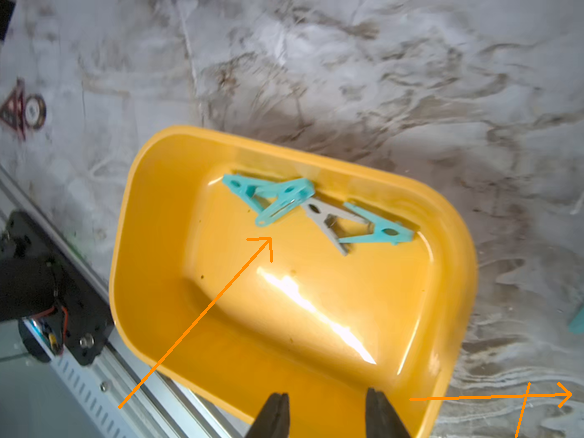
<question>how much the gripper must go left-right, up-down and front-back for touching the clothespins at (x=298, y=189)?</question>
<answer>left by 2 cm; up by 3 cm; forward by 14 cm</answer>
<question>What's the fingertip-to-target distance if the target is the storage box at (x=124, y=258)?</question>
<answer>20 cm</answer>
